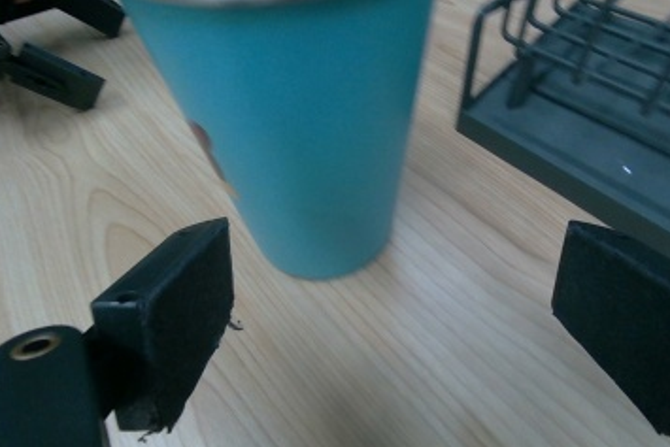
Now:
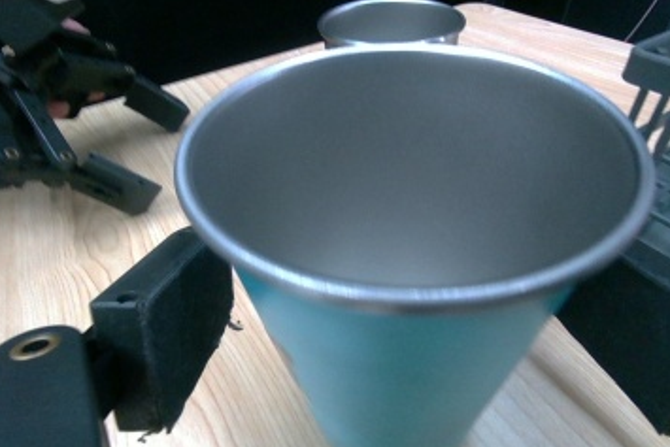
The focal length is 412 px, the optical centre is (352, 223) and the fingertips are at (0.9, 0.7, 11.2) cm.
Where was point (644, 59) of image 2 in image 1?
out of view
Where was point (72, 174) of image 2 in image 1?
[9, 63]
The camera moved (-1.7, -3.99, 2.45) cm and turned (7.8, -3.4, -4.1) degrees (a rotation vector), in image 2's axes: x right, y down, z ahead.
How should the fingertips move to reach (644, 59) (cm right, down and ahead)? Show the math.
In image 1: out of view, so can't triangulate
Depth ~ 11.9 cm
Right of the camera = (x - centre x) * depth / focal length = (644 - 352) * 11.9 / 412 = 8.4 cm
Down from the camera = (y - centre y) * depth / focal length = (59 - 223) * 11.9 / 412 = -4.7 cm
From the fingertips = (right, down, depth) - fingertips = (8.4, -4.7, 11.9) - (0.9, 0.7, 11.2) = (7.5, -5.4, 0.7) cm
Is that point where the fingertips would close? no
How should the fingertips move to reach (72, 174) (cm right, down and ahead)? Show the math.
In image 1: (9, 63)
Lens distortion: small
With the camera's turn undone = (9, 63) rotated by (-7.8, 3.4, 4.1) degrees = (71, 109)
Disparity in y = 109 - 174 = -65 px
Pixels from centre = 109 - 223 = -114 px
Depth = (focal length * move down - pixels from centre * move ahead) / disparity = (412 * (-3.99) - (-114) * 2.45) / (-65) = (-1643.88 - (-279.3)) / (-65) = -1364.58 / (-65) = 21.0 cm
Right of the camera = (x - centre x) * depth / focal length = (72 - 352) * 21.0 / 412 = -14.3 cm
Down from the camera = (y - centre y) * depth / focal length = (174 - 223) * 21.0 / 412 = -2.5 cm
From the fingertips = (right, down, depth) - fingertips = (-14.3, -2.5, 21.0) - (0.9, 0.7, 11.2) = (-15.2, -3.2, 9.8) cm
Is that point where the fingertips would close? no
